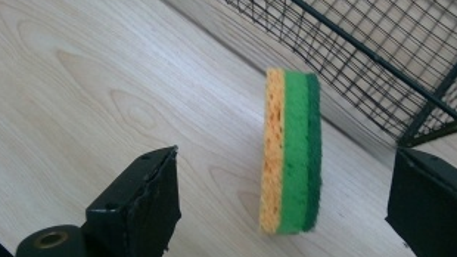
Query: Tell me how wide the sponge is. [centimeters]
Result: 2.4cm
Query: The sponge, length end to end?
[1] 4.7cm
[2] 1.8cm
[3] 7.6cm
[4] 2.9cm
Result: 3
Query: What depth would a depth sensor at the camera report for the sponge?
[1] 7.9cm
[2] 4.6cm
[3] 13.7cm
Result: 3
